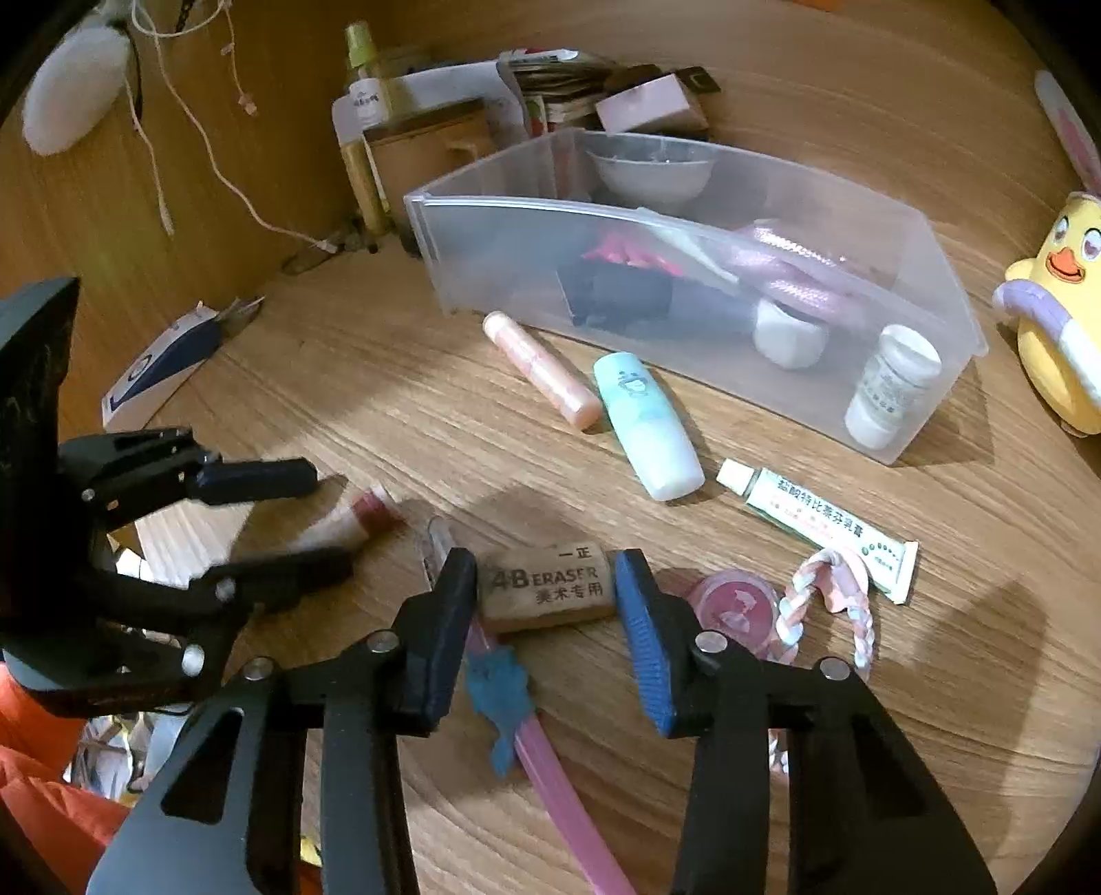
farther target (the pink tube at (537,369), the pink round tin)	the pink tube
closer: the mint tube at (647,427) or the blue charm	the blue charm
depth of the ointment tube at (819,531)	118 millimeters
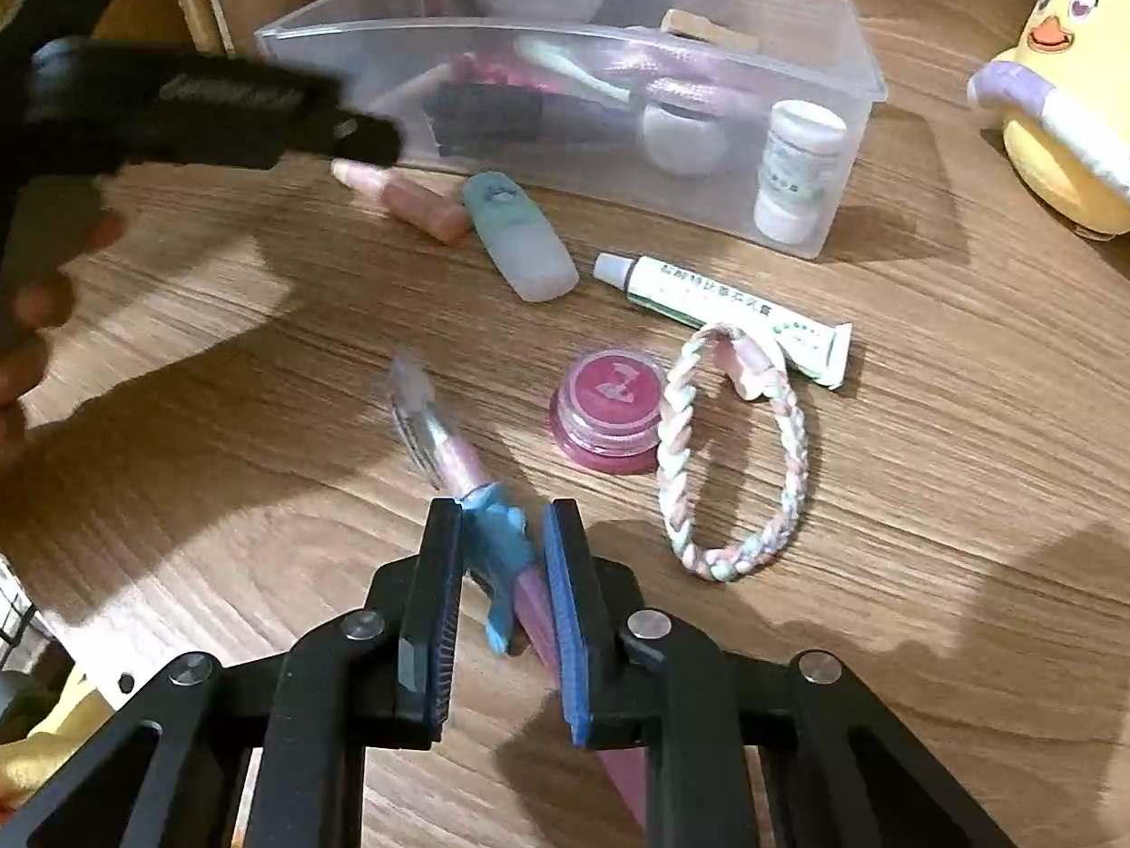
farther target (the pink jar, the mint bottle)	the mint bottle
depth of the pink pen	136 millimeters
